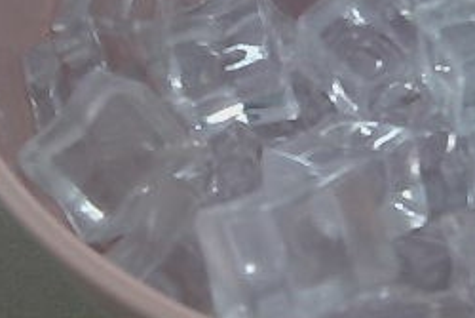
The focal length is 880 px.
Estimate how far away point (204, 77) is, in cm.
18.3
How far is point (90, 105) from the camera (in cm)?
16.4
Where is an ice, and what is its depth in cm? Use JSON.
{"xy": [114, 139], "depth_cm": 16.4}
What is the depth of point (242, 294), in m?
0.141
